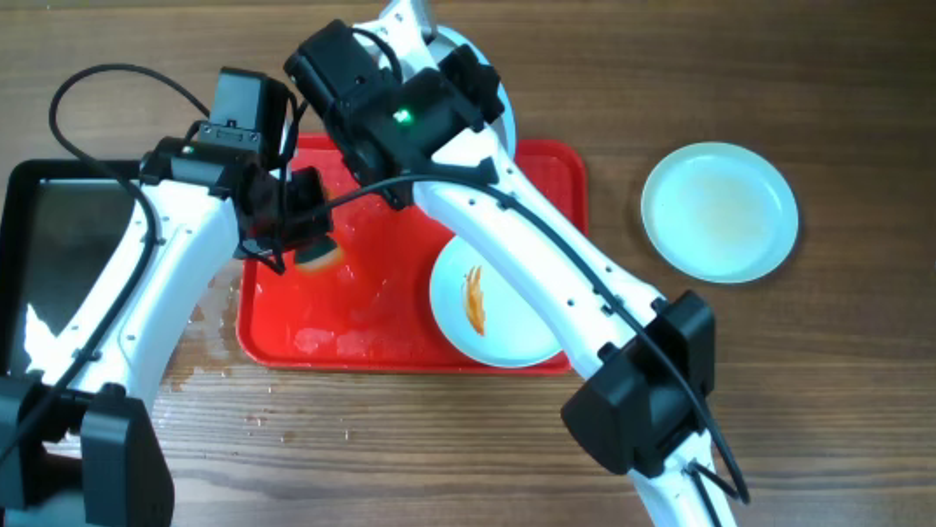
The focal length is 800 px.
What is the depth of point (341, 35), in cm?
58.4
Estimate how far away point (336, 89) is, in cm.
58.7
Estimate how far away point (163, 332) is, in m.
0.493
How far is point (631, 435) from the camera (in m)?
0.509
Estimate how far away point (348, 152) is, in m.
0.561
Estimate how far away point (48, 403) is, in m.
0.453
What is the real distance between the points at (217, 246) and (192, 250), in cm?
3.3
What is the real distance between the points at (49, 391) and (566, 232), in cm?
32.2
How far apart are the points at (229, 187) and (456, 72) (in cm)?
22.5
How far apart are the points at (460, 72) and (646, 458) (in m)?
0.342
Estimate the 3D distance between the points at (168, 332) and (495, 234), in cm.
21.6
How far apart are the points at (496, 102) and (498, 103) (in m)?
0.002
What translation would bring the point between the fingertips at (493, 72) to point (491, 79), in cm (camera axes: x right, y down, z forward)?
-0.3, 1.1, -1.6
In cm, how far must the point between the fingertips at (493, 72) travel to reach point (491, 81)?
2.3
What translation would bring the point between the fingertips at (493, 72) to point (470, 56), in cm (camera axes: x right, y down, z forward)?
-2.7, 1.7, -10.0
